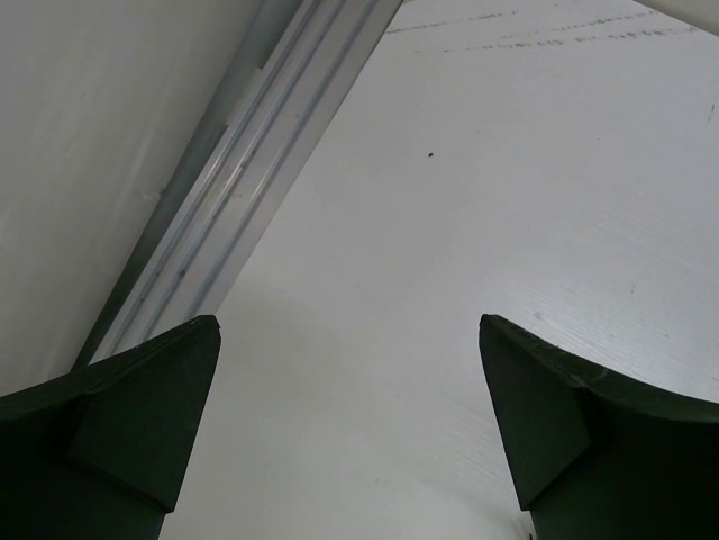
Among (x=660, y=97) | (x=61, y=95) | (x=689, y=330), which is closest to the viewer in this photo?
(x=61, y=95)

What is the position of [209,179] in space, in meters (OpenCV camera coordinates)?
(-0.154, -0.098, 0.442)

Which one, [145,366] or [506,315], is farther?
[506,315]

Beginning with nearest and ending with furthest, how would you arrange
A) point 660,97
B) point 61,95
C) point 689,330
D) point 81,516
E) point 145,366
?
point 81,516 < point 145,366 < point 61,95 < point 689,330 < point 660,97

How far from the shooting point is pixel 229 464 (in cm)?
38.2

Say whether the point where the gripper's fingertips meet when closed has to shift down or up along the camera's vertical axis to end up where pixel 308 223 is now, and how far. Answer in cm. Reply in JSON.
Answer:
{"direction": "up", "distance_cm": 6.4}

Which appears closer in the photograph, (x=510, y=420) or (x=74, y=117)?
(x=510, y=420)

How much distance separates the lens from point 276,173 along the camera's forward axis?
0.417 m

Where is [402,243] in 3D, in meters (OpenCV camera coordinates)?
(0.035, -0.029, 0.390)

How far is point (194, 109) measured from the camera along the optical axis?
1.445 feet

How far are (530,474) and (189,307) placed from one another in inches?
14.60

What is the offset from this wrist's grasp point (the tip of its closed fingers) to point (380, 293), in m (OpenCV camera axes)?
(0.021, -0.002, 0.238)

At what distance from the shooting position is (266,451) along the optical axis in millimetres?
381

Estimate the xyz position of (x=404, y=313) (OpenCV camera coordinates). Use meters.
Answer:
(0.037, 0.032, 0.383)

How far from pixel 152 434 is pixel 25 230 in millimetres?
311

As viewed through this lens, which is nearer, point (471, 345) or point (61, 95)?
point (61, 95)

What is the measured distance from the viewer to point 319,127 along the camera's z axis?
1.362 ft

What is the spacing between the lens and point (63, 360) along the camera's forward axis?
44.1 centimetres

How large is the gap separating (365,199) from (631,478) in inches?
13.79

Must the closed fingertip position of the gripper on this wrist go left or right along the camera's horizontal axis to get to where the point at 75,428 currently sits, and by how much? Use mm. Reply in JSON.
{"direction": "left", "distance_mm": 44}

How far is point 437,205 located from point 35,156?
12.16 inches

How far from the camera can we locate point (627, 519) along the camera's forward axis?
0.070 m

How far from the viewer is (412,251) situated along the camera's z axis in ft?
1.275

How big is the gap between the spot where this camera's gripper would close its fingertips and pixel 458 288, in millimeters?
248

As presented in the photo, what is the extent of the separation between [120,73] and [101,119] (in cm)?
3.9

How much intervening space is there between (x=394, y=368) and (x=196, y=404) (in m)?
0.265

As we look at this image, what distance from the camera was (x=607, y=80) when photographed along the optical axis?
0.389 meters
